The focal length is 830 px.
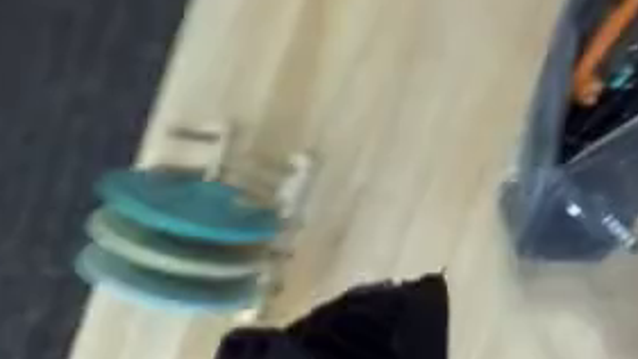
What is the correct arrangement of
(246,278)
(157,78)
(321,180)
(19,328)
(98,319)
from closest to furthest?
1. (246,278)
2. (321,180)
3. (98,319)
4. (157,78)
5. (19,328)

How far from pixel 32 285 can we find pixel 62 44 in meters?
0.507

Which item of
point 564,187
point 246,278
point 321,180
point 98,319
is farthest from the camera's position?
point 98,319

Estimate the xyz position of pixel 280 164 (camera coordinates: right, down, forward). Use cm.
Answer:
(-2.6, -1.0, 61.0)

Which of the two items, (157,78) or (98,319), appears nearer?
(98,319)

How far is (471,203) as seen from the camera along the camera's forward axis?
1.793 feet

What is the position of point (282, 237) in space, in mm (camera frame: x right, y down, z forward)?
(-24, 41, 593)

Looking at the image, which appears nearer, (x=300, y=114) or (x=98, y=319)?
(x=300, y=114)

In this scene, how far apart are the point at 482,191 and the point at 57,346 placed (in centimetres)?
146.8

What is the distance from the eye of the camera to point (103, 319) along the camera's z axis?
668mm

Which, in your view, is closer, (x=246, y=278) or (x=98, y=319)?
(x=246, y=278)

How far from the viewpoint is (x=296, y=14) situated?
24.12 inches

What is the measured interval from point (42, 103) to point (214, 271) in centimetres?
145.3

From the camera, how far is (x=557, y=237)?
1.534 feet

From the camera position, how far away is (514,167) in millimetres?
535

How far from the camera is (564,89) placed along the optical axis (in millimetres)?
430

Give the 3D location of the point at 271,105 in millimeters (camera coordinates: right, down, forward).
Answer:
(-32, -53, 617)

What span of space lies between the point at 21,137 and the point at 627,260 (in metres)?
1.605

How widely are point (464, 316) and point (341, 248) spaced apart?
101mm

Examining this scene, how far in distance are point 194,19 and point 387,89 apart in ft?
0.541

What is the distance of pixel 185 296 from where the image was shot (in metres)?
0.518

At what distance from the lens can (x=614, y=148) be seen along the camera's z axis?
0.423 m

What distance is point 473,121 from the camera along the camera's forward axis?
55.0 centimetres
